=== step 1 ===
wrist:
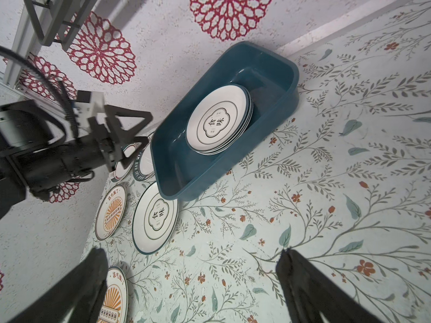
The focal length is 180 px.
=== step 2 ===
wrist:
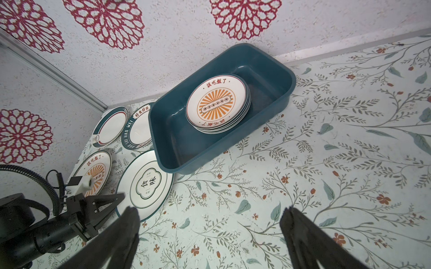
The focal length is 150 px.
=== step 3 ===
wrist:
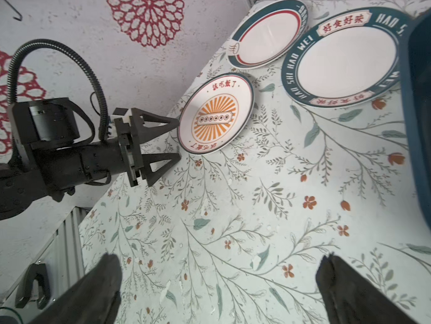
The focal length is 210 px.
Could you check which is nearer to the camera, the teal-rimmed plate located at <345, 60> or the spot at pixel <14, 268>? the teal-rimmed plate located at <345, 60>
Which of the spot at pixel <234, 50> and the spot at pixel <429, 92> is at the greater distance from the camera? the spot at pixel <234, 50>
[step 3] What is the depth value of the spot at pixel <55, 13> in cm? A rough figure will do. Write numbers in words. thirty-nine centimetres
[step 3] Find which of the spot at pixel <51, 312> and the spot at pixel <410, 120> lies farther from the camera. the spot at pixel <410, 120>
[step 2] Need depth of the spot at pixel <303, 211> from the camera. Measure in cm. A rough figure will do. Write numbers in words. twenty-six centimetres
